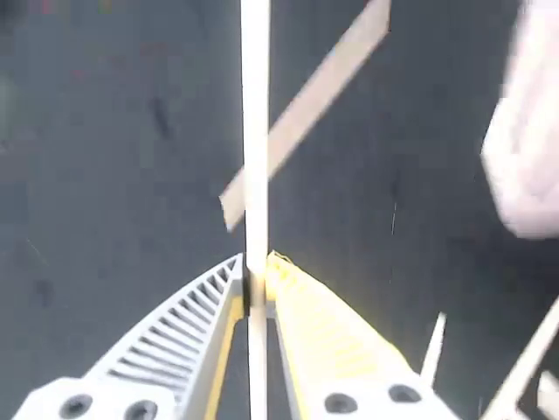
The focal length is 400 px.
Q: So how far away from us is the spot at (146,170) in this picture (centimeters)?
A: The camera is 29.1 cm from the spot at (146,170).
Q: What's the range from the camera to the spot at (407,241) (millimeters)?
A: The camera is 277 mm from the spot at (407,241).
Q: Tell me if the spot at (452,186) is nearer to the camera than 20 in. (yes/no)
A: Yes
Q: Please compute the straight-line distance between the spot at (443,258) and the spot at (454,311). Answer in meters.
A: Around 0.035 m, point to point.
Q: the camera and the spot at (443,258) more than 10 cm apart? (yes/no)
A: Yes
